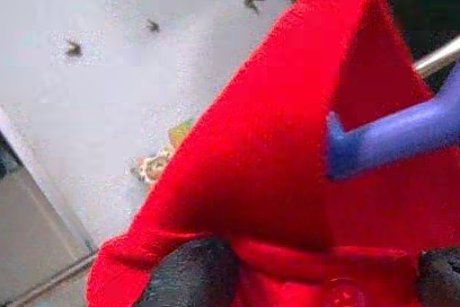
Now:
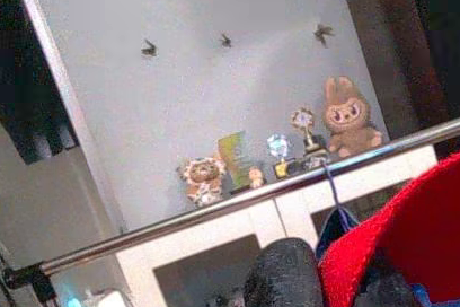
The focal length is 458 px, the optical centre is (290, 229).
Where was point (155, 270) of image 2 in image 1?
hidden
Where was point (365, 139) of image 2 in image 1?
hidden
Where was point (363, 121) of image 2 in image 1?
hidden
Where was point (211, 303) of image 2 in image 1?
hidden
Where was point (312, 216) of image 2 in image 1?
hidden
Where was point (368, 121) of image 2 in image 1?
hidden
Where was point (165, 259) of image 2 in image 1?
hidden
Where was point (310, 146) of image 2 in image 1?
hidden
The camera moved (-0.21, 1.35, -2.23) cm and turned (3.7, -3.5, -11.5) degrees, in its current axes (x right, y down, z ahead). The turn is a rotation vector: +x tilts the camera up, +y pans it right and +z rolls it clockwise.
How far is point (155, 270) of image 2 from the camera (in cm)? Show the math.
Match in image 1: hidden, so can't triangulate
Depth by eye ≈ 93.0 cm
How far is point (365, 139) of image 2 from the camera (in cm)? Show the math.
Match in image 1: hidden, so can't triangulate
Depth by eye ≈ 123.7 cm
